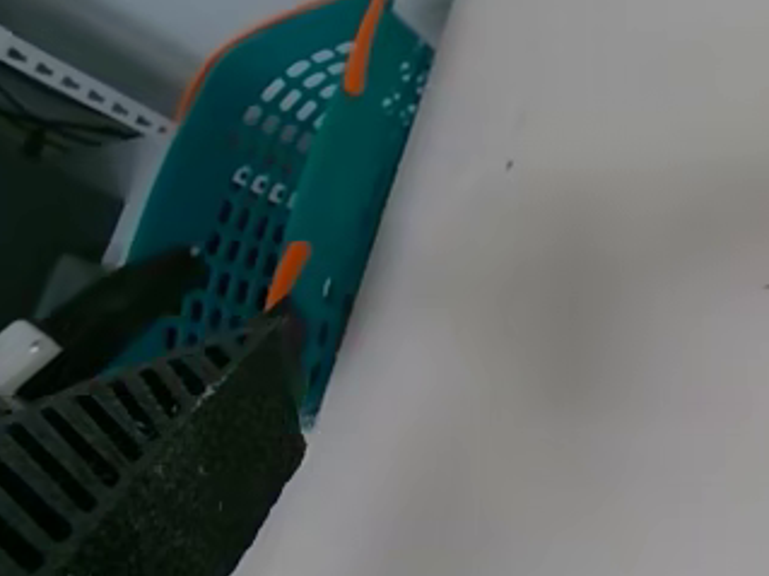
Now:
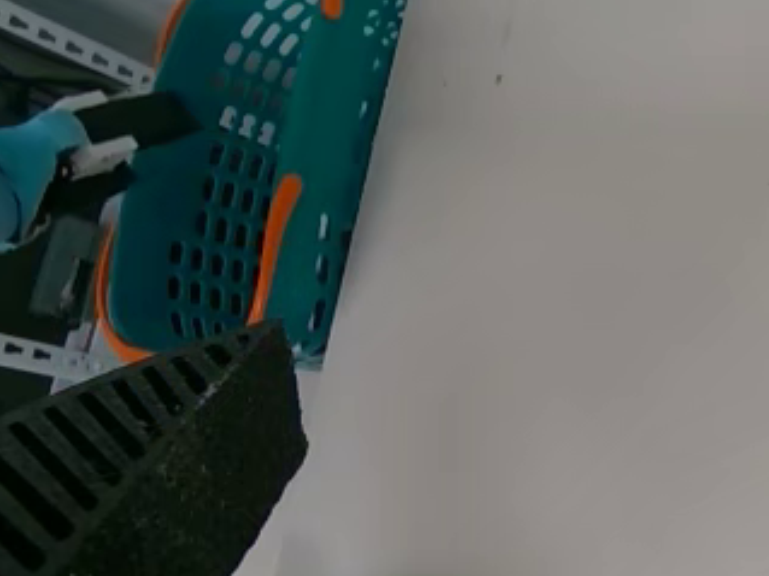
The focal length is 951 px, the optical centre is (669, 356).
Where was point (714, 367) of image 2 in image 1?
[701, 459]
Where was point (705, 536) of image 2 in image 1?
out of view
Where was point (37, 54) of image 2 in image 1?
[60, 99]
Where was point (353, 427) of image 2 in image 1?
[339, 491]
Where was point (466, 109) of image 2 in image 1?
[476, 189]
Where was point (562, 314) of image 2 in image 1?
[556, 395]
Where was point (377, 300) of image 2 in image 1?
[373, 367]
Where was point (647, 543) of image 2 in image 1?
out of view
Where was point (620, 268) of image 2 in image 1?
[616, 355]
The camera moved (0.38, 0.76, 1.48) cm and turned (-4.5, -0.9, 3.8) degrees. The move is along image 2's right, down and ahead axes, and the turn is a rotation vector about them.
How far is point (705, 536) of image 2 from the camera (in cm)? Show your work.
Same point in image 1: out of view, so can't triangulate
Estimated depth ≈ 46.2 cm
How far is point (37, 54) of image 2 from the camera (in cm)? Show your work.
Same point in image 1: (60, 99)
Lens distortion: too large to triangulate
Estimated depth ≈ 117.5 cm
